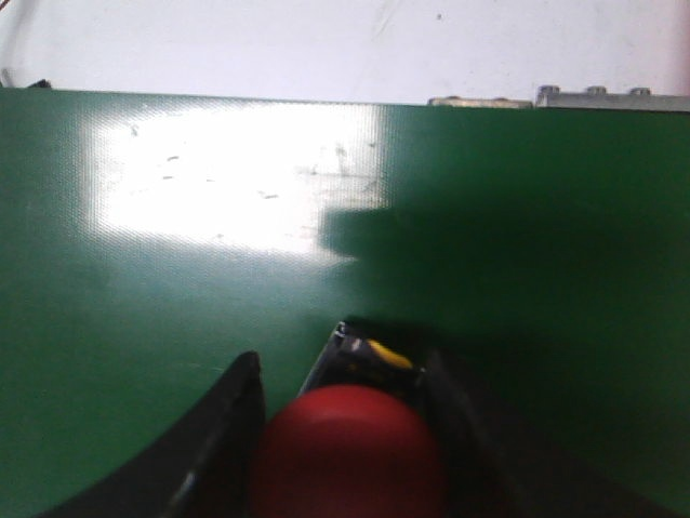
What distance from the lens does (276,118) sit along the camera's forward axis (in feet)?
0.56

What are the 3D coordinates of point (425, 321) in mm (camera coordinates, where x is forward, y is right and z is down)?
(172, 26, 20)

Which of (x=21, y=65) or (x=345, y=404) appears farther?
(x=21, y=65)

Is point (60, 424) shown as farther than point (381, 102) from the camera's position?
No

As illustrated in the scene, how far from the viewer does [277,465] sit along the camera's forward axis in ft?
0.31

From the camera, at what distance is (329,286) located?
0.569 ft

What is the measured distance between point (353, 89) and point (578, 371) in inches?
5.88

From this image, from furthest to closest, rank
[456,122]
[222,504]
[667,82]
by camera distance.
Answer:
[667,82], [456,122], [222,504]

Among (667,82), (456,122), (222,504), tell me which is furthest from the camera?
(667,82)

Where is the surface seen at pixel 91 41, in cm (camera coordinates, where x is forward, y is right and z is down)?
(24.6, -11.7, -10.1)

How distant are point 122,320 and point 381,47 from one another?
15.9cm

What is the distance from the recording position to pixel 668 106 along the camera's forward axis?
0.542ft

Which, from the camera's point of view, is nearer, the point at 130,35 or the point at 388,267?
the point at 388,267

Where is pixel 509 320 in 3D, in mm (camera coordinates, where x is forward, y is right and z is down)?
(171, 52, 20)

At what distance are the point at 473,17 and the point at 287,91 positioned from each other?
0.09 m

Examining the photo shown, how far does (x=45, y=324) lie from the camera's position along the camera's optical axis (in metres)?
0.18

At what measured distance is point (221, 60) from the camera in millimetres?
243

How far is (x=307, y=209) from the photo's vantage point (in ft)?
0.57

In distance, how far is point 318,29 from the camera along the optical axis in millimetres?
240

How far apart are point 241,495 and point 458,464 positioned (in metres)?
0.04

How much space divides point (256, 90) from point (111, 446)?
6.20 inches

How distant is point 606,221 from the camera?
0.17 metres
